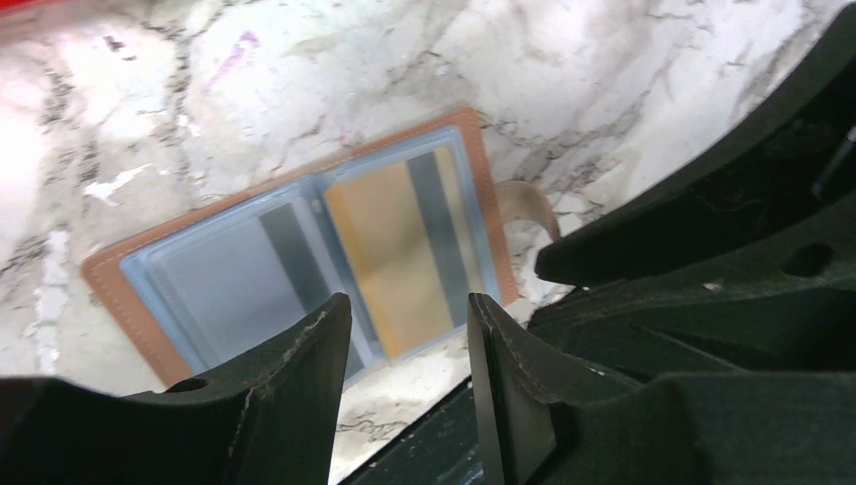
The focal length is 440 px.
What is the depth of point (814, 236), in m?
0.10
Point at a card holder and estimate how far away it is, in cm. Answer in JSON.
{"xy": [372, 226], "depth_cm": 17.9}
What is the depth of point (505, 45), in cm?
19.6
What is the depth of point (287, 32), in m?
0.15
